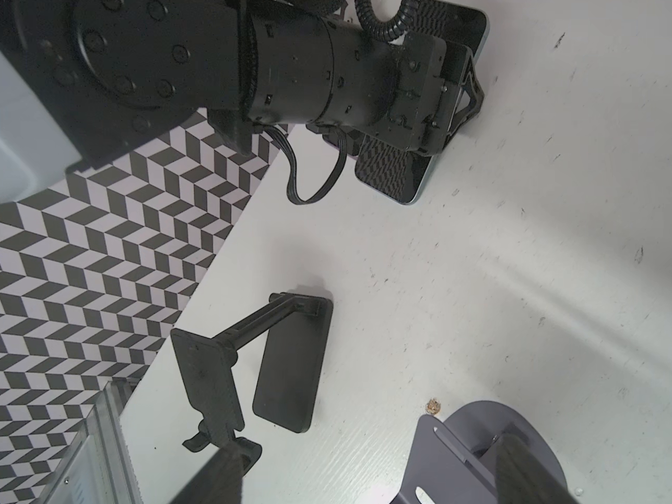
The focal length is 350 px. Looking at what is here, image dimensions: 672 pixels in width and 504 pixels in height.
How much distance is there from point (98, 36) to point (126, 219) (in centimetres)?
36.0

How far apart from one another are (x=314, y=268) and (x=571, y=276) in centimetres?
21.8

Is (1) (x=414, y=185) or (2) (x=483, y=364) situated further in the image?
(1) (x=414, y=185)

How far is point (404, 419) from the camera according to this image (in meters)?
0.26

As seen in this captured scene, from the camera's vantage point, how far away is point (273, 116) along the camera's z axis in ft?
0.65

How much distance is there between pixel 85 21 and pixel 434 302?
0.25m

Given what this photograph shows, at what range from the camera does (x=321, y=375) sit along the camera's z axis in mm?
313

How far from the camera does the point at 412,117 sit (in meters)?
0.23

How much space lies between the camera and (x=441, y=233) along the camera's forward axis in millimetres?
285

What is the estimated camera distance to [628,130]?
0.23 meters

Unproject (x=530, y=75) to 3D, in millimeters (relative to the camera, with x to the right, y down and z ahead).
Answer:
(159, -133, 280)

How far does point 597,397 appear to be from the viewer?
0.650ft

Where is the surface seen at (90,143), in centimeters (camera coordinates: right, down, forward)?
(-9.3, -3.8, 13.9)

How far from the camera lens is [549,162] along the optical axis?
25.2 centimetres

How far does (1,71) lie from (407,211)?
0.845 feet

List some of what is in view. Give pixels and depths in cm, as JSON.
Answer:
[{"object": "empty grey stand", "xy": [449, 467], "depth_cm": 15.0}]

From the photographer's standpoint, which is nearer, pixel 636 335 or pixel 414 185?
pixel 636 335

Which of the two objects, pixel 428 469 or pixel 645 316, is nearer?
pixel 428 469
